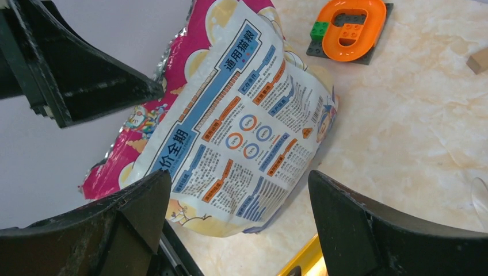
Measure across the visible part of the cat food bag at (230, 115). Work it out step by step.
Actual size ≈ 28.1 cm
Edges: (167, 219), (281, 32)
Size in pixels = √((281 − 167)² + (219 − 32)²) = 219 px
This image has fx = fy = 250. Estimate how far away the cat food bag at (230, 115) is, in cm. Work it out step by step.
Depth = focal length × actual size / size in pixels = 250 × 28.1 / 219 = 32.1 cm
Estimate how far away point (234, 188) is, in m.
0.355
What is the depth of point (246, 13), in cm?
27.0
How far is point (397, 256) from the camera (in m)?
0.063
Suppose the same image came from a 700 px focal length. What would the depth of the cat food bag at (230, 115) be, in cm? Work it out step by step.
Depth = focal length × actual size / size in pixels = 700 × 28.1 / 219 = 89.8 cm
